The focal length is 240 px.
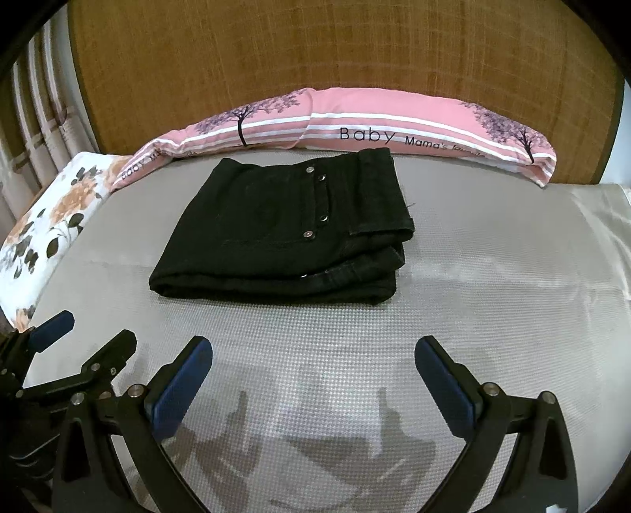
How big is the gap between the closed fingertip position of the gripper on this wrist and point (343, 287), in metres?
0.09

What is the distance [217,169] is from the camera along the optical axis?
0.33 metres

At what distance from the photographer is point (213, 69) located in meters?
0.44

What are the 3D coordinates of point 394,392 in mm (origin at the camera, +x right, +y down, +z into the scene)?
(65, 99, 169)

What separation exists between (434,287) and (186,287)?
0.25 meters

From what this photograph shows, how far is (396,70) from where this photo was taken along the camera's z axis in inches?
15.15

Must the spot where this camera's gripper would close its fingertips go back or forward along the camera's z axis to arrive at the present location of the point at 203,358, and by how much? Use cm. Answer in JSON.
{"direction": "back", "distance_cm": 2.7}

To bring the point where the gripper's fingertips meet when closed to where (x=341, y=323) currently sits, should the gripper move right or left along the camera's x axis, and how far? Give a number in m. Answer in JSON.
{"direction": "right", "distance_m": 0.024}

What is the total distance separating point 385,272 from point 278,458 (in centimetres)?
17.6

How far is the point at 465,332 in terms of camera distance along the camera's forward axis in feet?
0.62

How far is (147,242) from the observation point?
1.040ft

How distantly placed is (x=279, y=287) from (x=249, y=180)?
183mm

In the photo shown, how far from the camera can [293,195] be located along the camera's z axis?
0.904 ft

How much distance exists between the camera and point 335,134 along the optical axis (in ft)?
1.23

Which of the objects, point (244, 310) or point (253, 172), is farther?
point (253, 172)

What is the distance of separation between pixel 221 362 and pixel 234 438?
70mm

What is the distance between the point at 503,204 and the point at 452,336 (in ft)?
0.87

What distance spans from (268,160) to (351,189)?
22.8cm

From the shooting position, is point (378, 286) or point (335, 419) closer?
point (335, 419)

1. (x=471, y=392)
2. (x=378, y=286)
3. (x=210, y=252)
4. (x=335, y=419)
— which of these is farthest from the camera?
(x=210, y=252)

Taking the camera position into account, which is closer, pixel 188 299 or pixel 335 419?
pixel 335 419

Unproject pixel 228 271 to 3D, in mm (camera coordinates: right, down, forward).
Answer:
(-77, 3, 215)

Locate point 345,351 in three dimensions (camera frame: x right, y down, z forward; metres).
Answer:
(0.027, 0.069, 0.196)

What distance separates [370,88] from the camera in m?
0.37

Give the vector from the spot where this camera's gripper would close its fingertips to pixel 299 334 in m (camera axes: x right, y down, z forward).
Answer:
(-0.013, 0.021, 0.080)

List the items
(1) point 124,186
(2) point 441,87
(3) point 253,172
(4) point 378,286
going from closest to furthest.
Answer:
(4) point 378,286, (3) point 253,172, (2) point 441,87, (1) point 124,186

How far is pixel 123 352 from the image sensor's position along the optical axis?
4.66 inches
